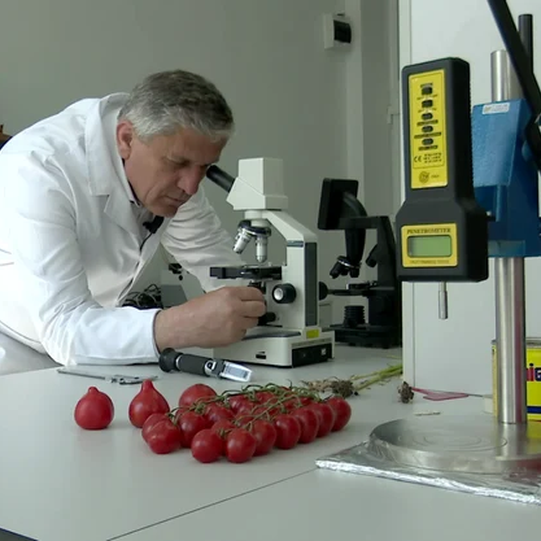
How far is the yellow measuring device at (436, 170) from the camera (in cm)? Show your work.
Opposite edges: (442, 58), (442, 282)
Real span ≈ 19.2 cm
Span in pixels = 282 - 58 = 224 px
Focal length ≈ 850 px
Depth = focal length * real span / span in pixels = 850 * 19.2 / 224 = 72.9 cm
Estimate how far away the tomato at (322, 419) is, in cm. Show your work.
Opposite edges: (314, 402), (325, 436)
Real span ≈ 4.1 cm
Span in pixels = sqrt((325 - 314)^2 + (436 - 402)^2) = 36 px
Depth = focal length * real span / span in pixels = 850 * 4.1 / 36 = 96.8 cm
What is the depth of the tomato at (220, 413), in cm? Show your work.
Opposite edges: (204, 414), (233, 414)
Real span ≈ 3.3 cm
Span in pixels = 233 - 204 = 29 px
Depth = focal length * real span / span in pixels = 850 * 3.3 / 29 = 96.7 cm
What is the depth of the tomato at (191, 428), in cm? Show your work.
Opposite edges: (207, 418), (181, 444)
Real span ≈ 4.0 cm
Span in pixels = sqrt((207 - 181)^2 + (444 - 418)^2) = 37 px
Depth = focal length * real span / span in pixels = 850 * 4.0 / 37 = 91.9 cm
